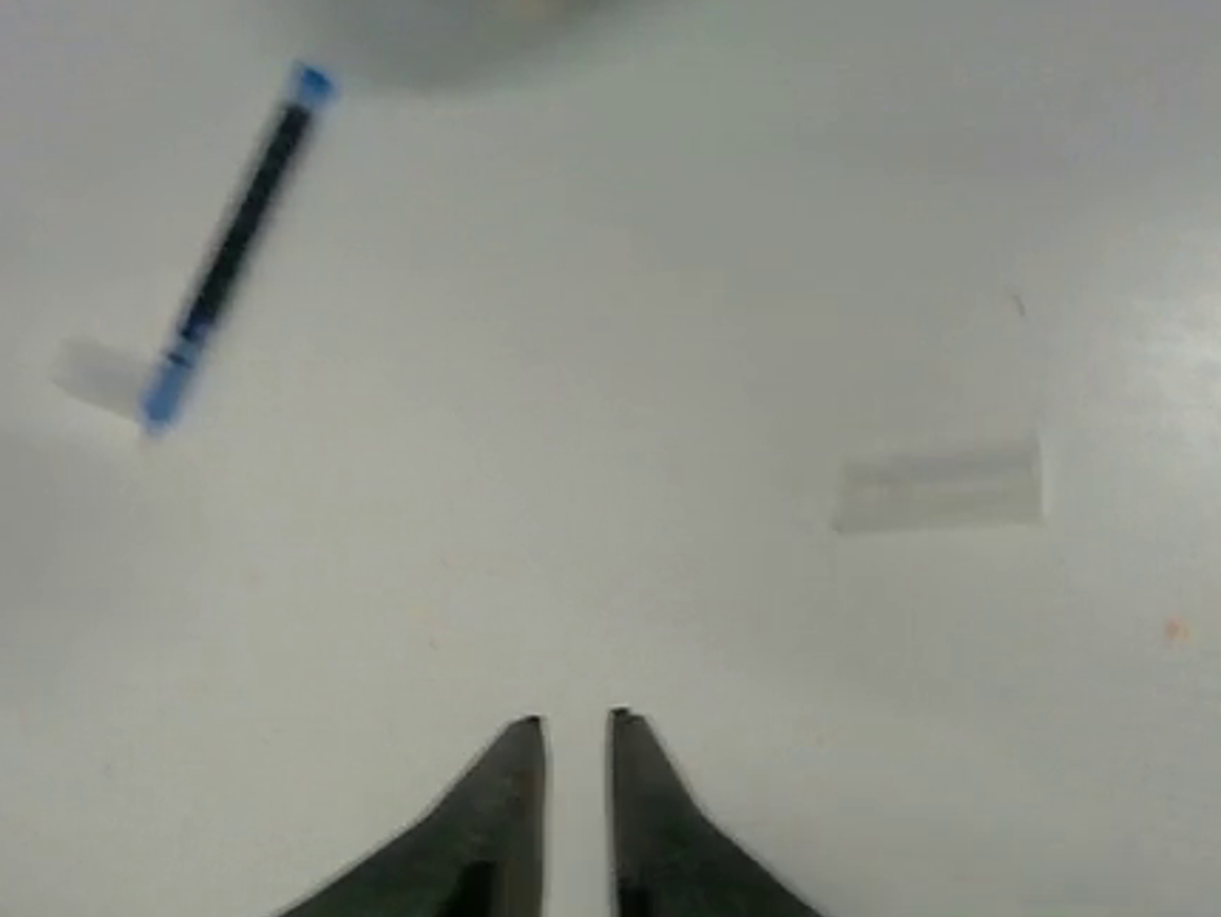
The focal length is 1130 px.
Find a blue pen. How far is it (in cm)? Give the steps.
Pixel: (310, 89)
Endpoints: (150, 430), (319, 71)
Span in pixels = sqrt((319 - 150)^2 + (430 - 71)^2) = 397 px
Physical span ≈ 11.7 cm
Depth = focal length * physical span / span in pixels = 1130 * 11.7 / 397 = 33.3 cm
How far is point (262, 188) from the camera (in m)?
0.324
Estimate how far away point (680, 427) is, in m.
0.268
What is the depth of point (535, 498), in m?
0.284
